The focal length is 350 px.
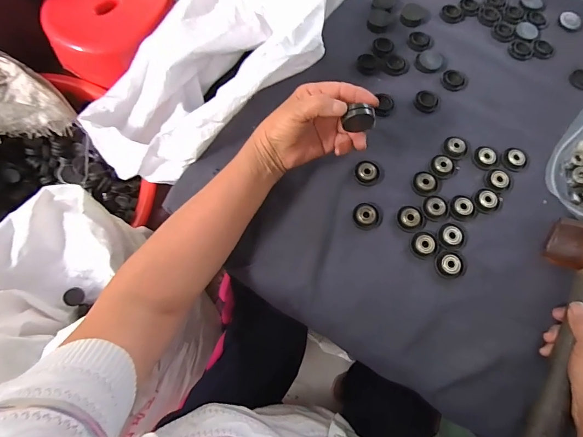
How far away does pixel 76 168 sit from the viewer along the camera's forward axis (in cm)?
80.9

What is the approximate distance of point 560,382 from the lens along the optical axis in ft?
1.099

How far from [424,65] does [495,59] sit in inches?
4.45

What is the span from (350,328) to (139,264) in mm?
224

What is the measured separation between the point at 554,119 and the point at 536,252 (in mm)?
205

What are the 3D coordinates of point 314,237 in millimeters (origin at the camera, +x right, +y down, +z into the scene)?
(28, 22, 410)

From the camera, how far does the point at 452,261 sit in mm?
401

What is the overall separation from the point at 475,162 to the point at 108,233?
0.519 metres

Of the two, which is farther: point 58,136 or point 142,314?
point 58,136

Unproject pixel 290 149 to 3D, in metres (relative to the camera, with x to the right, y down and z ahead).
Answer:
(-0.001, -0.075, 0.381)

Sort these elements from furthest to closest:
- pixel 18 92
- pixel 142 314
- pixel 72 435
pixel 18 92, pixel 142 314, pixel 72 435

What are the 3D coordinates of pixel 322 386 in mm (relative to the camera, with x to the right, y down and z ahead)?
(76, 403, 845)

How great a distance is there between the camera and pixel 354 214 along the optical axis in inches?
16.61

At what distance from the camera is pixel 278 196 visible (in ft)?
1.387

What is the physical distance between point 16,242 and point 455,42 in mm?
785

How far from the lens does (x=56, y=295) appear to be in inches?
27.36

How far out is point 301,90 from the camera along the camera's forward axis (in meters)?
0.377

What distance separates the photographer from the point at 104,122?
55.6 centimetres

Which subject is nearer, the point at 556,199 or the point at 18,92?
the point at 556,199

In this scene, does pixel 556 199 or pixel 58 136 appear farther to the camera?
pixel 58 136

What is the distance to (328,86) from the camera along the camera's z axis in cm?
37.2

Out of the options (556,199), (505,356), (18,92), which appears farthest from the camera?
(18,92)

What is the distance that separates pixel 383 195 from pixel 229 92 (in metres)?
0.218
